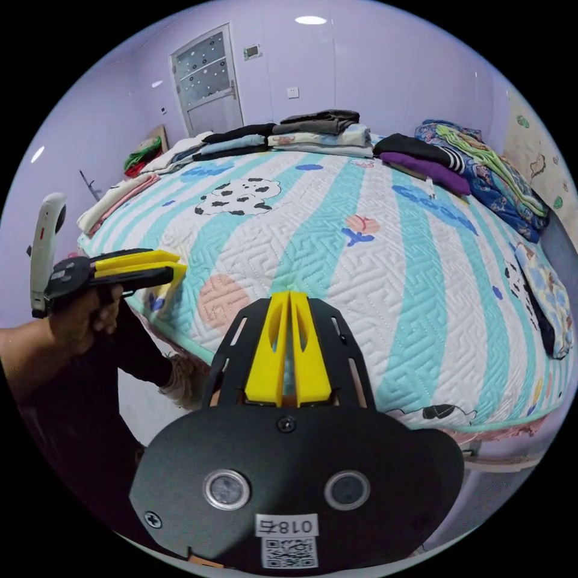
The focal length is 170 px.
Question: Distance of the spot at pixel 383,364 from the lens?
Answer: 13.3 centimeters

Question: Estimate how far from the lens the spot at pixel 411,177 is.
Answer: 41.5 centimeters

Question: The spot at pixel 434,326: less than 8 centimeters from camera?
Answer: no

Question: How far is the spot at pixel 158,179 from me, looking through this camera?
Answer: 52.4 centimeters

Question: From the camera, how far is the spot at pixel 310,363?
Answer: 7.1 centimeters

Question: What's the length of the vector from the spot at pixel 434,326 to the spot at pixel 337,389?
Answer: 15.7 centimeters

